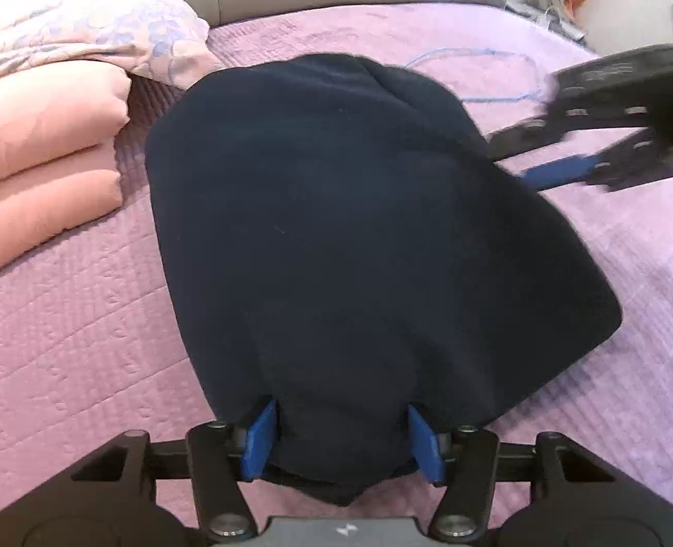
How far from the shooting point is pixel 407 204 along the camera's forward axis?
0.170 meters

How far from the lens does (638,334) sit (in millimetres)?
215

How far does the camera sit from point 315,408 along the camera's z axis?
5.16 inches

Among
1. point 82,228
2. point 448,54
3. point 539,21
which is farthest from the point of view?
point 539,21

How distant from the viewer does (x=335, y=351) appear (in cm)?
13.9

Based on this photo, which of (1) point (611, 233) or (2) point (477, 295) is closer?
(2) point (477, 295)

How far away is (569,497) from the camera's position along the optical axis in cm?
5.5

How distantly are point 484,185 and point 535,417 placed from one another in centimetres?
12.9

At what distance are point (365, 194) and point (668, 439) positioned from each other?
0.792 feet

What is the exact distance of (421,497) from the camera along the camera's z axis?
0.549 feet

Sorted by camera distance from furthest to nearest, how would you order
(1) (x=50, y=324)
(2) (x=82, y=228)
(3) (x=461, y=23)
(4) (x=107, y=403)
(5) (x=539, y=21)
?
1. (5) (x=539, y=21)
2. (3) (x=461, y=23)
3. (2) (x=82, y=228)
4. (1) (x=50, y=324)
5. (4) (x=107, y=403)

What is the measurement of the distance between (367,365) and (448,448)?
5.4cm

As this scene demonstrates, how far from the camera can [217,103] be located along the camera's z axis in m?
0.215

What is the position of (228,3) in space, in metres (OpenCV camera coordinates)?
(-0.235, -0.599, 0.676)

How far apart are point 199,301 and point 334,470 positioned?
0.089 meters

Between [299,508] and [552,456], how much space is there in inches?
5.35

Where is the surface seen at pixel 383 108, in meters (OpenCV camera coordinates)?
(0.025, -0.093, 0.202)

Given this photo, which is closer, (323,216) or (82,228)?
(323,216)

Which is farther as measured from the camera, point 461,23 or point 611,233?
point 461,23

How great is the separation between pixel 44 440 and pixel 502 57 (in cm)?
82.0

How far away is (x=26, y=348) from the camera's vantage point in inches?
9.66

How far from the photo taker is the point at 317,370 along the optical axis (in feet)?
0.446

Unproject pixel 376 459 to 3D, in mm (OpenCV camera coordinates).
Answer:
(14, 66, 128)
